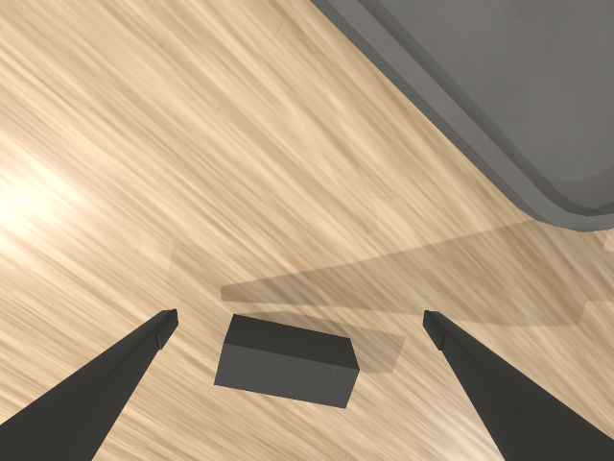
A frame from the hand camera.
how far behind the surface at [195, 5], depth-wise, is the surface at [576, 347]? A rough figure will do. Use a full sentence. How much farther the surface at [576, 347] is than the surface at [195, 5] from the camera: 5 cm.
How far does the camera sit from the block at [287, 362]? A rough figure will do. Use a full sentence. The block at [287, 362] has a depth from the camera of 13 cm.
Estimate the distance from the camera to the surface at [495, 227]. A rough figure will do. Use a full sentence. From the viewpoint of this photo, the surface at [495, 227] is 14 cm away.
